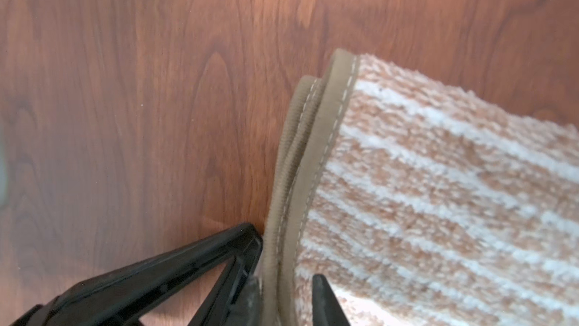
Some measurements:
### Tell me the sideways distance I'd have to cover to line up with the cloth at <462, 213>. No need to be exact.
Right: 7 centimetres.

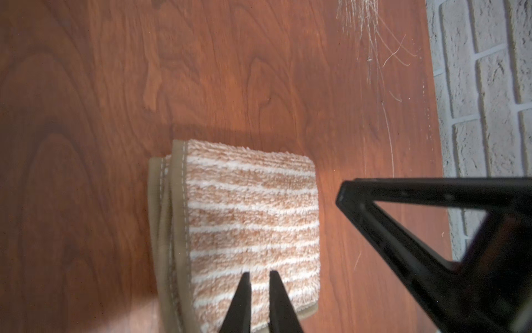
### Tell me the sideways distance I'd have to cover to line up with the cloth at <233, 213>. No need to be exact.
Left: 2 centimetres.

